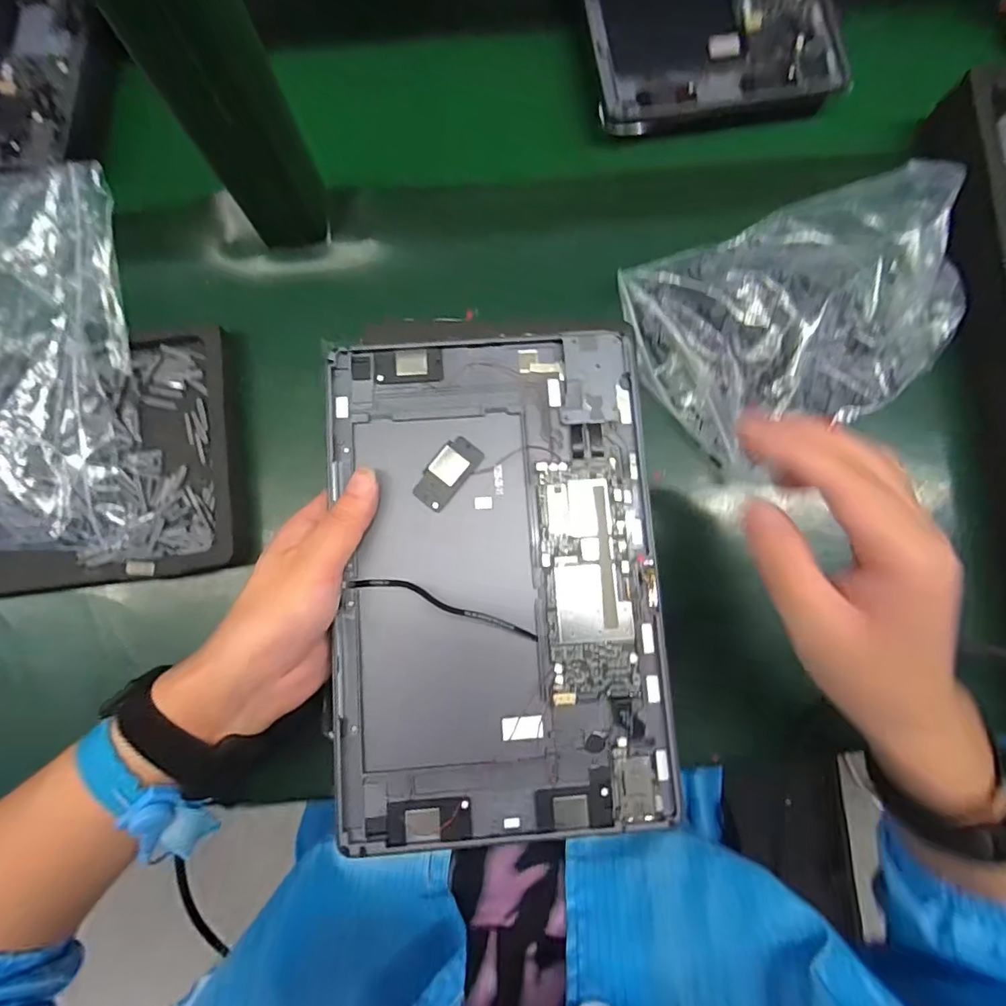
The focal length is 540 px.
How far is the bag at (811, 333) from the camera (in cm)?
33.2
